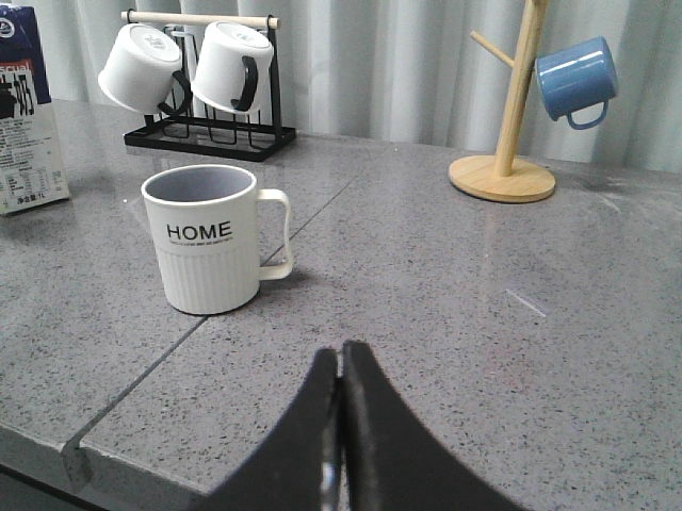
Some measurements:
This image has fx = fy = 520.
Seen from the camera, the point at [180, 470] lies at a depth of 11.2 in.
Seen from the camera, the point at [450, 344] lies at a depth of 14.9 in.
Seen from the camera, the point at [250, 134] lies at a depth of 31.4 in.
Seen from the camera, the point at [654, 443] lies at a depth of 11.9 in.
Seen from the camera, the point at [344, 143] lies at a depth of 31.7 in.
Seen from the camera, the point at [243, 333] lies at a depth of 15.2 in.
